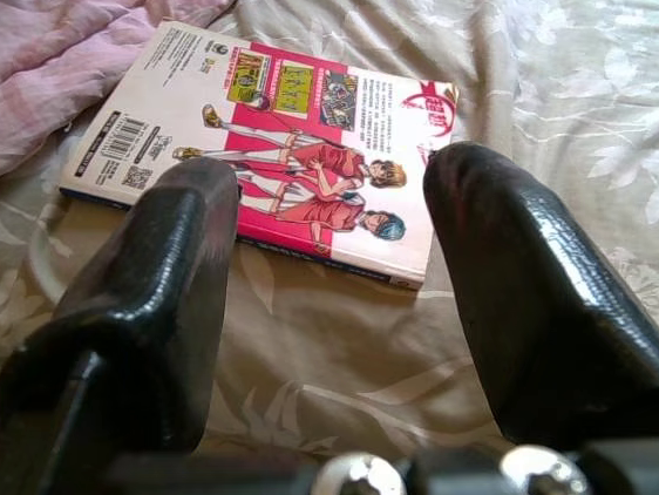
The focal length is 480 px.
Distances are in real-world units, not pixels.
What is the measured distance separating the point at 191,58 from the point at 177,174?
10.82 inches

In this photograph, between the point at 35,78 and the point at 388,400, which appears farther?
the point at 35,78

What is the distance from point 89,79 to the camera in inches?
11.59

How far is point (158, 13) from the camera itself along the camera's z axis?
1.110 ft

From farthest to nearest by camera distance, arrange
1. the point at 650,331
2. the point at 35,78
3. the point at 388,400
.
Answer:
the point at 35,78, the point at 388,400, the point at 650,331

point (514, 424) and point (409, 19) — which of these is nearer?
point (514, 424)

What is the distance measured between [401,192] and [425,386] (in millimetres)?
112

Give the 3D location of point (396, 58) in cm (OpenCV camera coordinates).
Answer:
(4.9, -13.9, 34.5)

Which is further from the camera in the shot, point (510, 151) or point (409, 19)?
point (409, 19)

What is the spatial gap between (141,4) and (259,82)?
0.115m

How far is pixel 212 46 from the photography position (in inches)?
12.76

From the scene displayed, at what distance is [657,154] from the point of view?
1.033 ft

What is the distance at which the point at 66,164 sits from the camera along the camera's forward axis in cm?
26.8

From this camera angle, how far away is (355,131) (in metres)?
0.298

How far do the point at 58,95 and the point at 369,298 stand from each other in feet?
0.729

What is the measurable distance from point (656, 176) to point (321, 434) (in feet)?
0.882

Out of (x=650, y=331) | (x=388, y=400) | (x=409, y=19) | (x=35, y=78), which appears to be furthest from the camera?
(x=409, y=19)

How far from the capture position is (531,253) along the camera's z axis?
0.202 ft

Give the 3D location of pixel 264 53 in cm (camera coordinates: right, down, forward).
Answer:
(-4.6, -13.5, 32.5)

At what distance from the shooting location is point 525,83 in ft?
1.128

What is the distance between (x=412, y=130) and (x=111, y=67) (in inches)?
7.89

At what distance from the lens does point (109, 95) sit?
0.305m

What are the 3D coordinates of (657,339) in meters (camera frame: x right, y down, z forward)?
(0.043, 0.012, 0.061)
